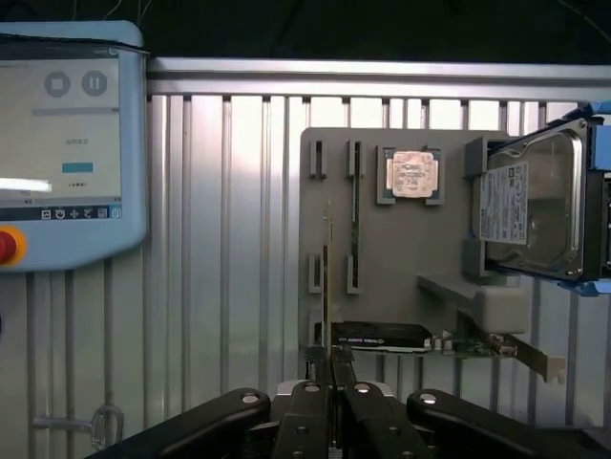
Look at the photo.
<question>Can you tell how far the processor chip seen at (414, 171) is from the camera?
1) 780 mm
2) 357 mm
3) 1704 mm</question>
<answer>2)</answer>
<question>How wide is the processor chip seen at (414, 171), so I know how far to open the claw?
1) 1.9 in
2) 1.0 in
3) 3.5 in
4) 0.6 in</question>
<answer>1)</answer>
